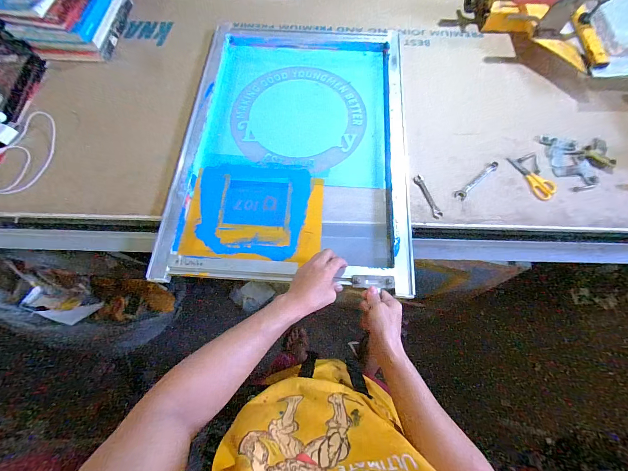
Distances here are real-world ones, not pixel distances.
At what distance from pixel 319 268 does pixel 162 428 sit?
0.998 ft

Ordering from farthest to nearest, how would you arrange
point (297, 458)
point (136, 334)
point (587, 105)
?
point (136, 334) → point (587, 105) → point (297, 458)

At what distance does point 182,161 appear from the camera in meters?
0.647

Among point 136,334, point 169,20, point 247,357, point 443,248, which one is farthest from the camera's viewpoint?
point 136,334

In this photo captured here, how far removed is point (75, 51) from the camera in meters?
0.766

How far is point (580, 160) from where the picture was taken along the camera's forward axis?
0.662 meters

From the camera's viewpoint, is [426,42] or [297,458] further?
[426,42]

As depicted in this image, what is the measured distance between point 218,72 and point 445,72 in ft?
2.065

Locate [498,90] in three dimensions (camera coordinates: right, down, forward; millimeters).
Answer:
(522, -409, 772)

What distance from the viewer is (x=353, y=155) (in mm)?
680

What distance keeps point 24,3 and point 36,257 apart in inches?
27.82

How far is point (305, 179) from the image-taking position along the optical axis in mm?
650

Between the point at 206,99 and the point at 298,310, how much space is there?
0.597 metres

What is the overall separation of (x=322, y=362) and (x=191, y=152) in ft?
1.890

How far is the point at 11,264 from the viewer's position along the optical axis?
2.870ft

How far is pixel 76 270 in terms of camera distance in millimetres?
908

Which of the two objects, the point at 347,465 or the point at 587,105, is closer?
the point at 347,465

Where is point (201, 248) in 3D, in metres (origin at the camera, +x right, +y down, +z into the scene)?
(-0.242, 0.028, 0.588)

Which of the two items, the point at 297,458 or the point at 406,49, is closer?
the point at 297,458

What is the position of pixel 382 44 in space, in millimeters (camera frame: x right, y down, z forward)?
(194, -539, 772)

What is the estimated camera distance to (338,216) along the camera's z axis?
62.5cm

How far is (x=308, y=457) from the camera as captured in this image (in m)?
0.312

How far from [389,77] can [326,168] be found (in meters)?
0.325
